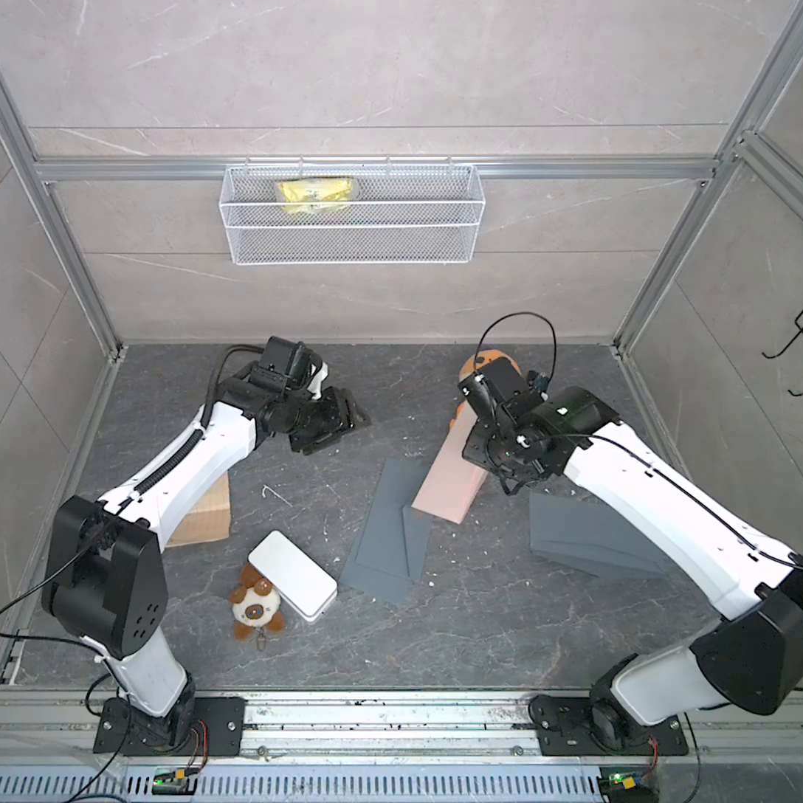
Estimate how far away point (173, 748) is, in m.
0.671
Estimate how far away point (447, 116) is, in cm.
87.7
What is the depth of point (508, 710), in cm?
76.6
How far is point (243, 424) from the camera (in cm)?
58.9
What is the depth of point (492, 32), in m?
0.795
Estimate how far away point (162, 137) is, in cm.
91.4
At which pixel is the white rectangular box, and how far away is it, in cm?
(300, 581), 83.4 cm
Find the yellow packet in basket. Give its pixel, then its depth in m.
(302, 195), 0.855 m
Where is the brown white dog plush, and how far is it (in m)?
(257, 601), 0.829 m
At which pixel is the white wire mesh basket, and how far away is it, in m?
(285, 214), 0.907 m
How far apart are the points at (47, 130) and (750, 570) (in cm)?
111.2
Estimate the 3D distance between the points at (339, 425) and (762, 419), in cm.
71.5
